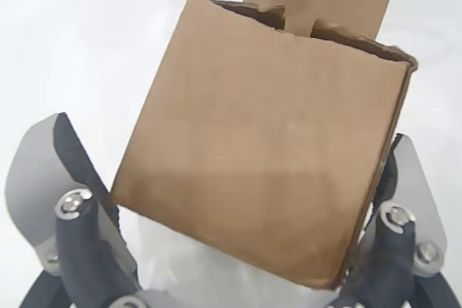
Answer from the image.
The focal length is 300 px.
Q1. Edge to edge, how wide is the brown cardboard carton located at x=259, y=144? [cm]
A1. 9 cm.

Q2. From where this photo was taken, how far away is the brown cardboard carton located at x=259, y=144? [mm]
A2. 101 mm.

